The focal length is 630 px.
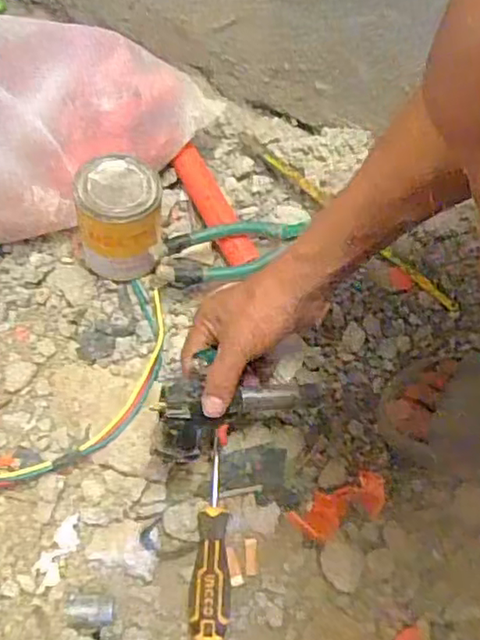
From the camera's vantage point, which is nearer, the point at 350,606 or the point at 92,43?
the point at 350,606

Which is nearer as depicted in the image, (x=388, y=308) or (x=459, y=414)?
(x=459, y=414)

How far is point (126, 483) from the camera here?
55.8 cm

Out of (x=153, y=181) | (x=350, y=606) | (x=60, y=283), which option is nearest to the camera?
(x=350, y=606)

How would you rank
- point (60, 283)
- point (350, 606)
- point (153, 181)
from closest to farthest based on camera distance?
point (350, 606) → point (153, 181) → point (60, 283)

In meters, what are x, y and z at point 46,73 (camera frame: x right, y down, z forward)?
(-0.184, -0.234, 0.585)

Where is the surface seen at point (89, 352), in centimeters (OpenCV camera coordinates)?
(-15.0, 3.2, 61.9)

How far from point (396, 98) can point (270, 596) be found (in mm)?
476

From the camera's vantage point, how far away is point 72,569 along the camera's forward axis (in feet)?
1.72

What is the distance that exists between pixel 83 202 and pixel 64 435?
0.22 m

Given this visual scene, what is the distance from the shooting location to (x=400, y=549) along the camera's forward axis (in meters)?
0.56

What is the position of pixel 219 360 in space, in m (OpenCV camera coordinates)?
(-0.016, 0.032, 0.498)

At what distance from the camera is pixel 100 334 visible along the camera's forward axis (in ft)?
2.06

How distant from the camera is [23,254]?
0.68 m

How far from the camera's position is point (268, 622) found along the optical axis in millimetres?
522

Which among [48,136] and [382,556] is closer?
[382,556]

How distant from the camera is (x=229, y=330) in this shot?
49.9cm

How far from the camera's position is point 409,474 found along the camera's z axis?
0.58m

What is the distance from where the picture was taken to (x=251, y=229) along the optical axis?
65.0cm

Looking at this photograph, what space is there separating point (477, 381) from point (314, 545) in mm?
213

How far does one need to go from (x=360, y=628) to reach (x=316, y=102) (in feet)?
1.67

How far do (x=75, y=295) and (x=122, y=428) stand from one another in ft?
0.54

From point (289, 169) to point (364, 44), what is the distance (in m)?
0.15
